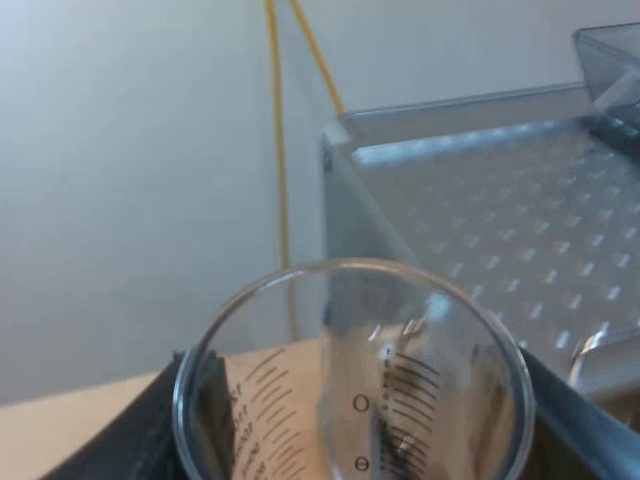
measured depth of pixel (x=497, y=386) (cm) = 10.1
distance from camera to pixel (x=578, y=147) (cm) = 38.1
which nearer pixel (x=68, y=336) or pixel (x=549, y=166) = pixel (x=549, y=166)
farther target (pixel (x=385, y=396), pixel (x=548, y=22)) = pixel (x=548, y=22)
viewer distance to pixel (x=254, y=367) (cm) = 11.1
